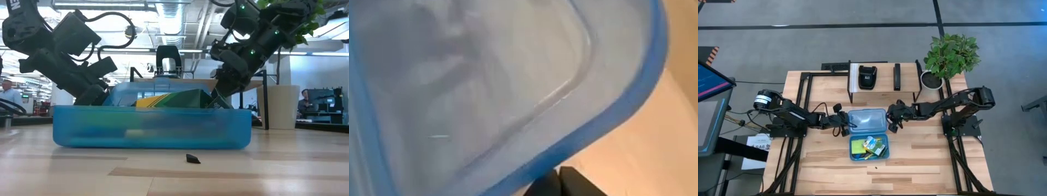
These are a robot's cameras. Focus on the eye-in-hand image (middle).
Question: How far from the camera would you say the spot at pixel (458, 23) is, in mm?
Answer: 217

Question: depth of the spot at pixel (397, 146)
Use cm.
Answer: 18.5

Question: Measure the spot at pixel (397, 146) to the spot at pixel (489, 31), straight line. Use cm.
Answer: 8.3

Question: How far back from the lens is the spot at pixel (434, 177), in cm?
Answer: 17.4

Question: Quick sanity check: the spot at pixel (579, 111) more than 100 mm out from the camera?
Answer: Yep

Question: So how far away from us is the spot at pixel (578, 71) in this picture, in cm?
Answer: 19.2

